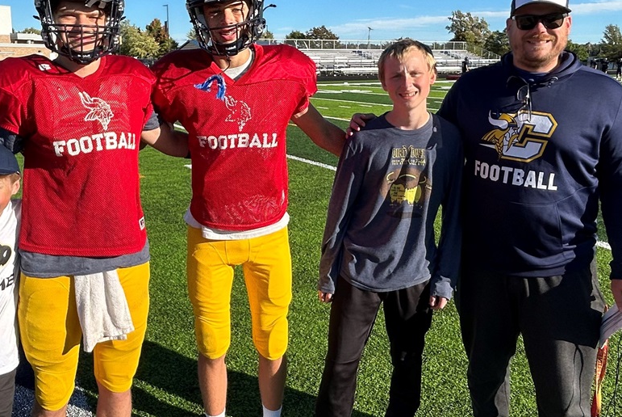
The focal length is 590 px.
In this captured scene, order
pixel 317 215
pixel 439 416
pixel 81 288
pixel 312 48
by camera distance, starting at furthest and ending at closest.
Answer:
pixel 312 48 > pixel 317 215 > pixel 439 416 > pixel 81 288

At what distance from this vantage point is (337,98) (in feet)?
70.3

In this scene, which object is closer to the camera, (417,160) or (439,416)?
(417,160)

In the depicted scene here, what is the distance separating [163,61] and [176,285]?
8.05 ft

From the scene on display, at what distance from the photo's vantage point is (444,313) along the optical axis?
402cm

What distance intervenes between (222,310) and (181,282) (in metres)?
2.18

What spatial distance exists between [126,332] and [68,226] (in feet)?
1.41

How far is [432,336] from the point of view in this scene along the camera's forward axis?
3670 mm

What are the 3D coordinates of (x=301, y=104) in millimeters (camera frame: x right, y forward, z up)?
(-42, 2454, 429)

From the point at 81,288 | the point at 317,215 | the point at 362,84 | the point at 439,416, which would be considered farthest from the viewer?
the point at 362,84

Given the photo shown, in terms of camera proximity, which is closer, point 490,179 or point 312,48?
point 490,179

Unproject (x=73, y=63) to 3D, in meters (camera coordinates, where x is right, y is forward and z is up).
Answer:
(-0.81, 1.97, 0.49)

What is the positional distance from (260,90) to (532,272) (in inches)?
47.4

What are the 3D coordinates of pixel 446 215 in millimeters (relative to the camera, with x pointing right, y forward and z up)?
(512, 2277, -26)

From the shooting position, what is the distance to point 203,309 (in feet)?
7.72

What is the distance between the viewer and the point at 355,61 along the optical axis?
50056 millimetres

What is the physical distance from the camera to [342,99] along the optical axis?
20999 millimetres

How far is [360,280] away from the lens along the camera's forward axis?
226cm

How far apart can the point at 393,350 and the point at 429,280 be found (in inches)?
13.3

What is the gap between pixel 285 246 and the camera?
8.10 feet

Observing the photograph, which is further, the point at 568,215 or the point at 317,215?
the point at 317,215

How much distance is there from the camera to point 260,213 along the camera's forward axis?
236cm

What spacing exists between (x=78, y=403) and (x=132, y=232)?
128 centimetres
